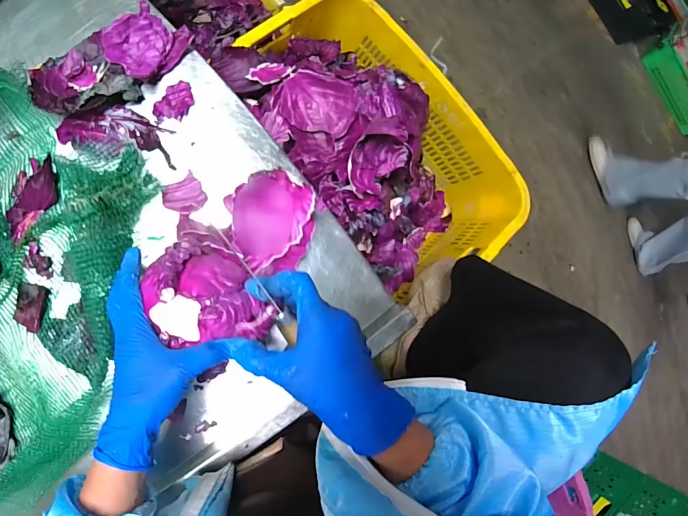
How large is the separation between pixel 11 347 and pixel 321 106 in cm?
53.1

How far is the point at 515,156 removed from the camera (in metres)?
1.50

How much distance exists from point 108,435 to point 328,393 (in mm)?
182

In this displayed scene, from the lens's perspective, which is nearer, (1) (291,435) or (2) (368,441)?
(2) (368,441)

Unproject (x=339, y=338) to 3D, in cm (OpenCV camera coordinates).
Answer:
(-0.3, 6.3, 33.1)

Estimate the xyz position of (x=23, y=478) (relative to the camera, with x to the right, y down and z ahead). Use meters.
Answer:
(-0.340, 0.237, 0.313)

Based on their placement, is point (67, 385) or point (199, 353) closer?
point (199, 353)

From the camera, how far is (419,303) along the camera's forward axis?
67.0 centimetres

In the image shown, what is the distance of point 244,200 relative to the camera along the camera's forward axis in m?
0.43

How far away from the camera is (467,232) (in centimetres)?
91.9

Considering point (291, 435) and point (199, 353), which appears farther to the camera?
point (291, 435)

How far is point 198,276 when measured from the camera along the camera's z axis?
346 millimetres

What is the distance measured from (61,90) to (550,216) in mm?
1609

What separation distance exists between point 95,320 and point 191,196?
0.17 meters

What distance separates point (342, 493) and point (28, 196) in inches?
17.35

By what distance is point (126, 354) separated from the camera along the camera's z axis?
0.31 metres

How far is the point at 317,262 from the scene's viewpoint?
0.47 meters

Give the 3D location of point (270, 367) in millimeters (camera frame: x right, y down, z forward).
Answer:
(-56, 84, 314)

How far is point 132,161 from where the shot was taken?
38.6 cm

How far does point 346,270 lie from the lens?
1.569ft

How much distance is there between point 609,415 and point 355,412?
0.22 metres
